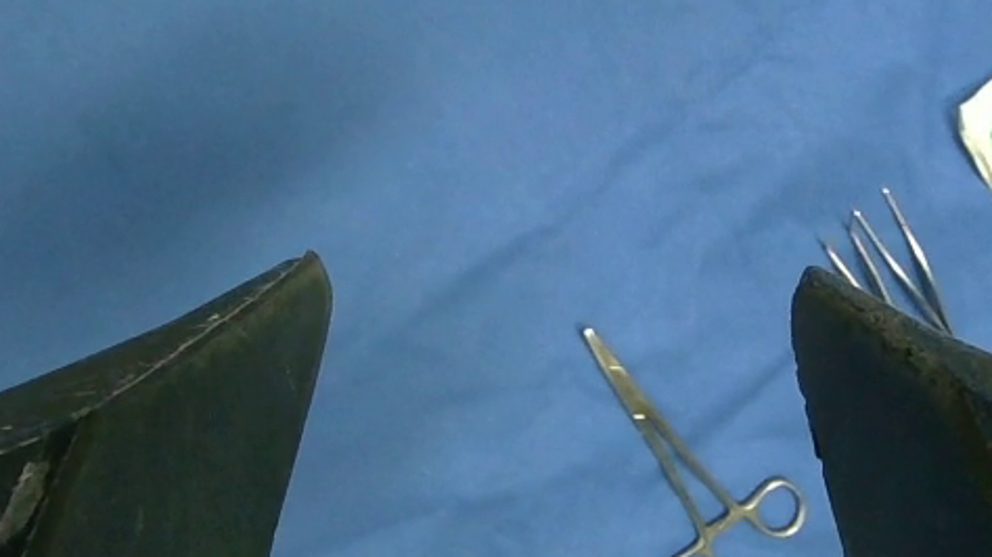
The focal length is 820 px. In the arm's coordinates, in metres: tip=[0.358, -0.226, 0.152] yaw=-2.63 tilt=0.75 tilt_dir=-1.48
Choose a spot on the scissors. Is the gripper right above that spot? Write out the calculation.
Scissors: pixel (660, 440)
Going straight down, the gripper lands at: (421, 158)
Offset right in the image ≈ 0.089 m
Offset up in the image ≈ -0.117 m
Image right, in the arm's axes = (cos(yaw), sin(yaw)) = (cos(-2.63), sin(-2.63)) = (-0.872, -0.490)
Image up, in the arm's axes = (-sin(yaw), cos(yaw)) = (0.490, -0.872)
Move = offset right · image right + offset up · image up = 0.089 · (-0.872, -0.490) + (-0.117) · (0.490, -0.872) = (-0.135, 0.058) m
Target = tip + move = (0.358, -0.226) + (-0.135, 0.058) = (0.223, -0.168) m
Distance to move = √((-0.135)² + 0.058²) = 0.147 m
Lined up (within 0.02 m)? 0.147 ≥ 0.02, so no
